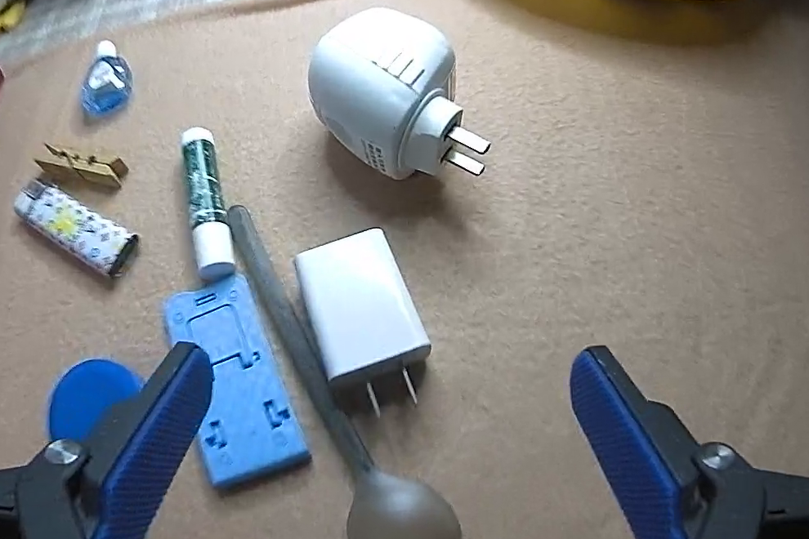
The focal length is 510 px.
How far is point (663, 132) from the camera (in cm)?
22.6
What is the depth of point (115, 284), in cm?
19.5
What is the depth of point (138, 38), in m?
0.274
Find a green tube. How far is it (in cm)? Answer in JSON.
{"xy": [205, 201], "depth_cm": 19.7}
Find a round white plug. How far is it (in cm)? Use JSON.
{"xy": [386, 93], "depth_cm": 17.8}
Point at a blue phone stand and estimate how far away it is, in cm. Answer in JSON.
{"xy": [235, 387], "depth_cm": 16.8}
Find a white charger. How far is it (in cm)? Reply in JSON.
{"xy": [363, 306], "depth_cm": 16.6}
